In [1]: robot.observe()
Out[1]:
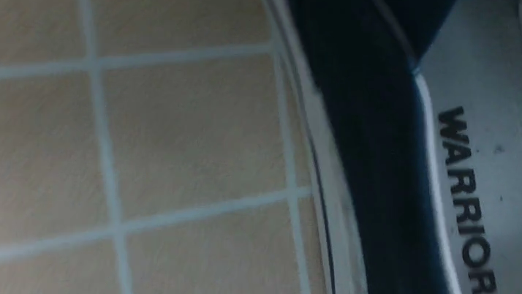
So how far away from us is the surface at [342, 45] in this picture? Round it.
5 inches

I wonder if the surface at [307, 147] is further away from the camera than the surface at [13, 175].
yes

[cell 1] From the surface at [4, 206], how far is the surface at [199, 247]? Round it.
2 inches

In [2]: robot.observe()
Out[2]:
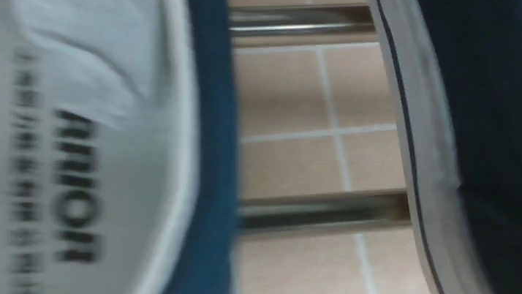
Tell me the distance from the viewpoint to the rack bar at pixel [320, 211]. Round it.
7 inches

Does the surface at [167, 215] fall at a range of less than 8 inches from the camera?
yes

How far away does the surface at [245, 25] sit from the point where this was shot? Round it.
8 inches

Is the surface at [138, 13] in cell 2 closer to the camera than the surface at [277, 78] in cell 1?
yes

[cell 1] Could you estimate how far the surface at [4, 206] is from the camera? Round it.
6 inches

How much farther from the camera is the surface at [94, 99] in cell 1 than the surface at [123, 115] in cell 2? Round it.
1 inch

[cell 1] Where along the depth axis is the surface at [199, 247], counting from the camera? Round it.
7 inches

